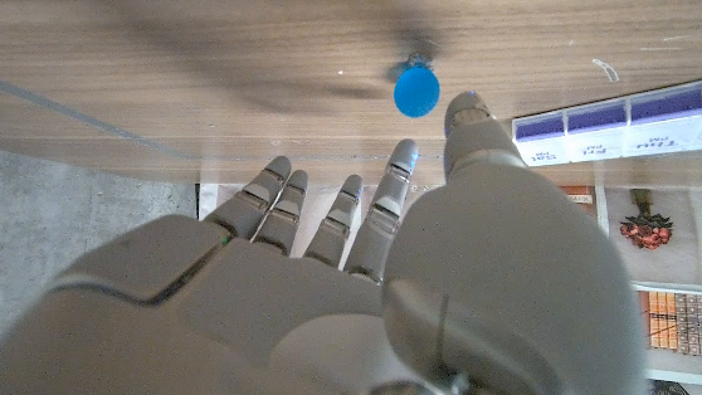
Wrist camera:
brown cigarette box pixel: No brown cigarette box in this image.
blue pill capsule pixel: 414,89
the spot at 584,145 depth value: 219 millimeters.
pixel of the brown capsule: Not visible.
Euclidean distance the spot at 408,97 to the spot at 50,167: 536 millimeters.
